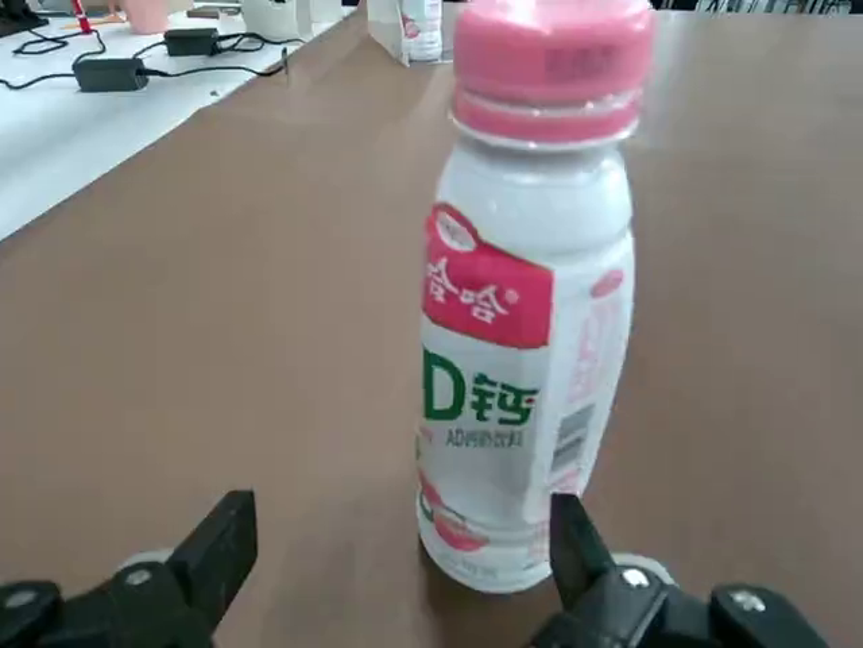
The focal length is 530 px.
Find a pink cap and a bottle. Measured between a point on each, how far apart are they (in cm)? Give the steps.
Pink cap: at (549, 70), depth ≈ 9.5 cm
Bottle: at (529, 280), depth ≈ 11.7 cm
Difference in the image plane ≈ 3.6 cm
Depth difference = 11.7 − 9.5 = 2.2 cm
Straight-line distance = √(difference in the image plane² + depth difference²) = √(3.6² + 2.2²) = 4.2 cm
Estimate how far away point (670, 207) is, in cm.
45.3
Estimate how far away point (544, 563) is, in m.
0.202
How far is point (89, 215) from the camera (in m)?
0.453
